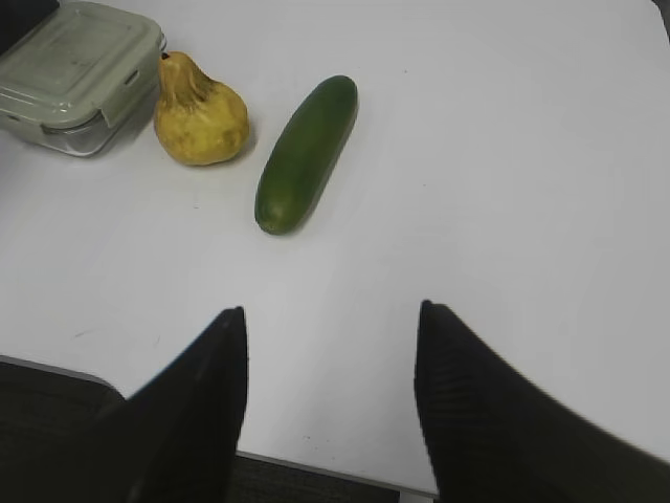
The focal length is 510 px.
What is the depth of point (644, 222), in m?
0.432
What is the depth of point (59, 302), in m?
0.357
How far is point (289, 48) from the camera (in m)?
0.533
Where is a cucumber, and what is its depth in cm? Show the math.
Location: (315, 135)
Edge pixels: (277, 140), (332, 166)
Size in pixels = sqrt((332 - 277)^2 + (166 - 140)^2) = 61 px
True size ≈ 4.9 cm
Distance = focal length * true size / size in pixels = 510 * 4.9 / 61 = 41.0 cm
